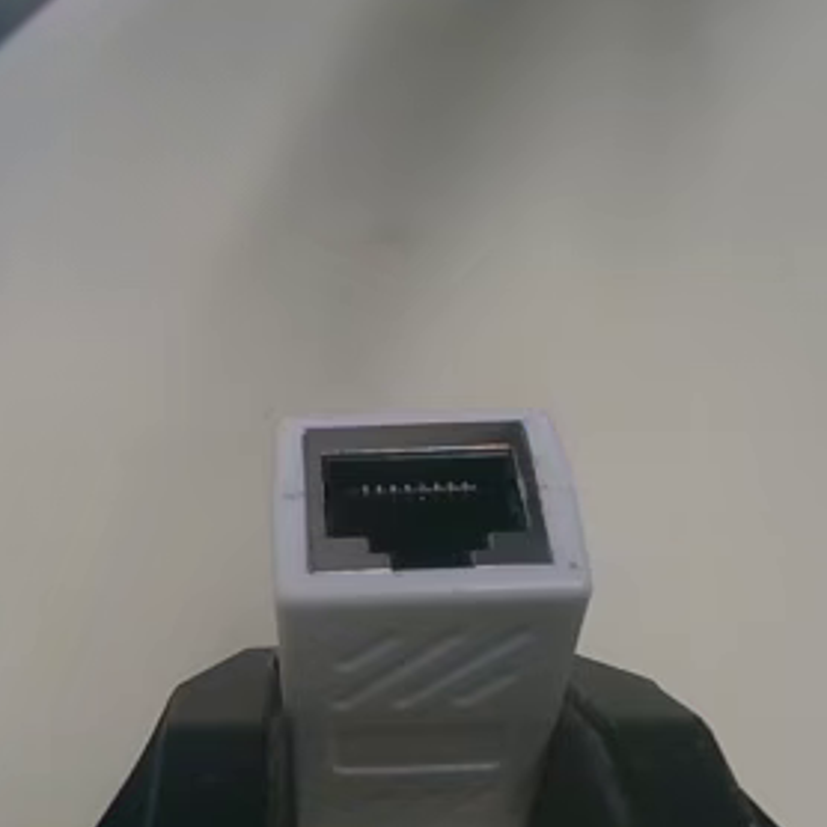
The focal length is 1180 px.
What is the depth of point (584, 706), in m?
0.084
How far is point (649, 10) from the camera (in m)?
0.244
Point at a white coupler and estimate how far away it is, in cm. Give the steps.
Location: (423, 623)
Edges: (279, 640), (579, 632)
Apparent size = √((579 − 279)² + (640 − 632)²) = 300 px
Actual size ≈ 2.0 cm
Depth = focal length × actual size ÷ apparent size = 1180 × 2.0 ÷ 300 = 7.9 cm
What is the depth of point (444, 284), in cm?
18.6
